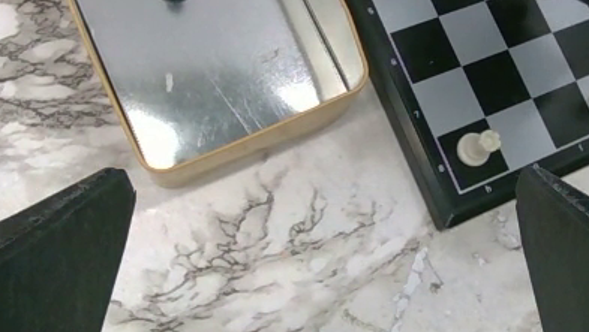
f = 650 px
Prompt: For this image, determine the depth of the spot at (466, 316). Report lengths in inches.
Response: That's 14 in.

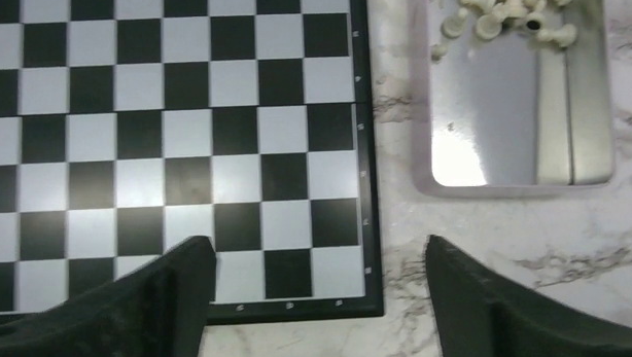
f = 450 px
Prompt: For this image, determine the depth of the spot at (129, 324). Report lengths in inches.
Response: That's 4 in.

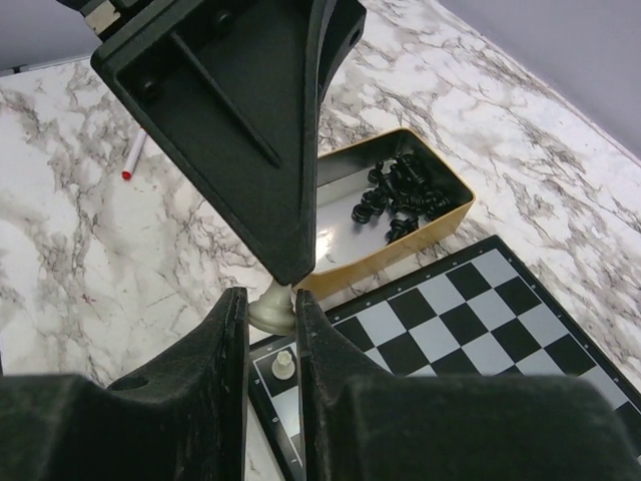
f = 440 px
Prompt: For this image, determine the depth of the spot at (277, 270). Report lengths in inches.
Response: That's 5 in.

